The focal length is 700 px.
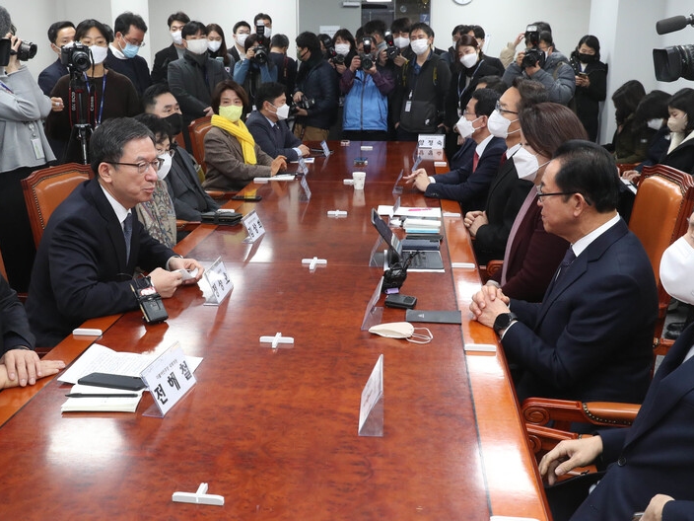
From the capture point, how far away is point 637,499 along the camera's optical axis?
1.50 metres

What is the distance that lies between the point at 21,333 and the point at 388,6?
9.29 meters

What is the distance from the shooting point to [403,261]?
2.57 meters

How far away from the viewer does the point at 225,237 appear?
3.17 m

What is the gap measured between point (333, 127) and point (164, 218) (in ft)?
17.7

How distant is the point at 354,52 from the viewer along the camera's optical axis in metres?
7.87

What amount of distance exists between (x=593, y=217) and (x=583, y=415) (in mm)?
610

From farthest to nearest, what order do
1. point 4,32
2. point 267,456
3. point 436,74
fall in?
1. point 436,74
2. point 4,32
3. point 267,456

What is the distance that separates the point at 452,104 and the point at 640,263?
5.24 m

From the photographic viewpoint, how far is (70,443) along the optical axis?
4.86ft

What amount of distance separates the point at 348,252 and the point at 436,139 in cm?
332

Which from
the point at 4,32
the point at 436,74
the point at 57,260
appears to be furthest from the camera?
the point at 436,74

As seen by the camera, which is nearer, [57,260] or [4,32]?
[57,260]

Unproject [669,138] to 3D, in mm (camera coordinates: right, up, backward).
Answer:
(2396, 906, -5370)

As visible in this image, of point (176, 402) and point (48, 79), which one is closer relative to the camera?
point (176, 402)

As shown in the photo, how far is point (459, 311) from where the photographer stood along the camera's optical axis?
226 cm

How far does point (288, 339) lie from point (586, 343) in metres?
0.83

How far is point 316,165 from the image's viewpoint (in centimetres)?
528

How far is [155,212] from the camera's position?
3262 mm

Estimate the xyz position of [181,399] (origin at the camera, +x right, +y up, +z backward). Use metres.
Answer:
(-0.40, -0.33, -1.68)

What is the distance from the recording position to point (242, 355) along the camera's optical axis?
193cm

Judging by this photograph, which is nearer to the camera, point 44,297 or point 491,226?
point 44,297

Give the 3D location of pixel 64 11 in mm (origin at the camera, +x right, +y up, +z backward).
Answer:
(-2926, 2579, -7154)
